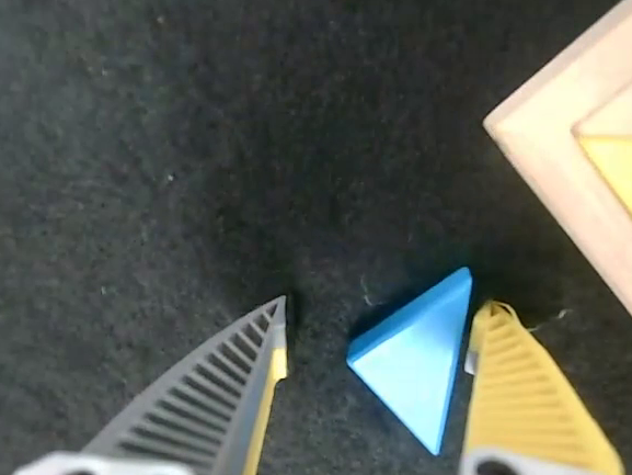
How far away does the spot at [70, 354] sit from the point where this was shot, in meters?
0.119
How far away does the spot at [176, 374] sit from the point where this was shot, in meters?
0.096
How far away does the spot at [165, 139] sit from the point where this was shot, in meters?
0.096
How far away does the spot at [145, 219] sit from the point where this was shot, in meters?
0.103
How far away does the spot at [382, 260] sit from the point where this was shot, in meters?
0.105
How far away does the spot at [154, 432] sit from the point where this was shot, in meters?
0.083
